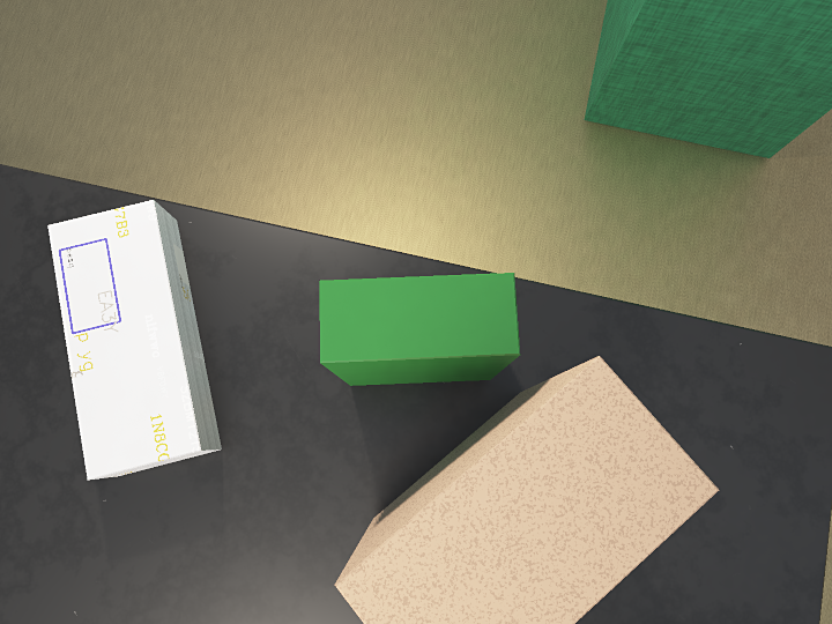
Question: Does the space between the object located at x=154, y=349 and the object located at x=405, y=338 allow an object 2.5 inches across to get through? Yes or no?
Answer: Yes.

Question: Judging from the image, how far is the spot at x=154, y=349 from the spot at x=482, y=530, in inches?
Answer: 11.2

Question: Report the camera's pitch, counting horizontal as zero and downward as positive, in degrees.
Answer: 79

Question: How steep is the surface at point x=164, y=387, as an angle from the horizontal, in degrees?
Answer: 0

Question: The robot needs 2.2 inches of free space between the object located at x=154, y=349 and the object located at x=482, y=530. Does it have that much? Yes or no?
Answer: Yes.

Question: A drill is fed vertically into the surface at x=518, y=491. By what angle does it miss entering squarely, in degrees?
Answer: 0

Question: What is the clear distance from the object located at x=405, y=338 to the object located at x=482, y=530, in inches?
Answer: 0.8

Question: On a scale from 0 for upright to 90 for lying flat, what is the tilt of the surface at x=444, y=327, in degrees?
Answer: 90

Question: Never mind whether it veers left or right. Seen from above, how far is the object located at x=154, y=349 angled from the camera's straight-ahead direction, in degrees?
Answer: 13

